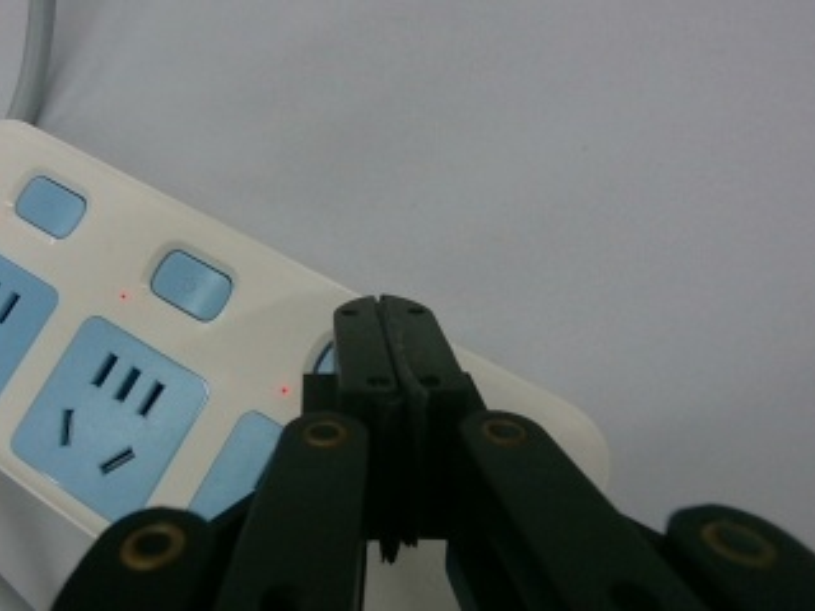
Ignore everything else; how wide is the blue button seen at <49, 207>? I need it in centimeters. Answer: 1.1 cm
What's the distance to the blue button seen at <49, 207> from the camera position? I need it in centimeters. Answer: 13.0 cm
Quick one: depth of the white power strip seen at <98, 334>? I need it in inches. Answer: 4.7 in
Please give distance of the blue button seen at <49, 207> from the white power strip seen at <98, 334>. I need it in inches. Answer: 1.4 in
